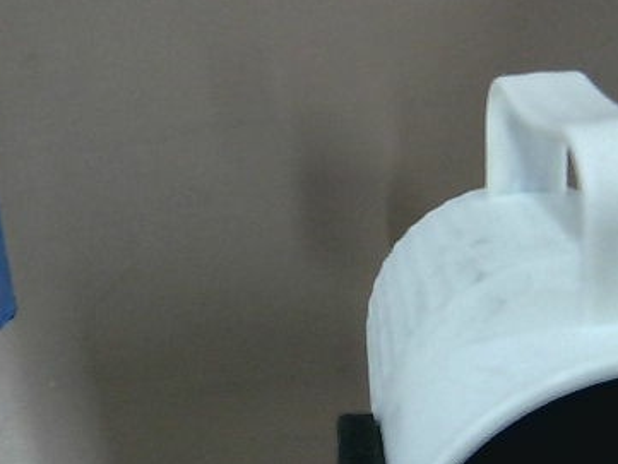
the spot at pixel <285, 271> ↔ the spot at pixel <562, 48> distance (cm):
10.5
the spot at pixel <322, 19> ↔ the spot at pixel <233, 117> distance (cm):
3.8
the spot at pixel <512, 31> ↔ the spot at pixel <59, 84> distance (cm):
13.3
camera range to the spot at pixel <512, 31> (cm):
22.9
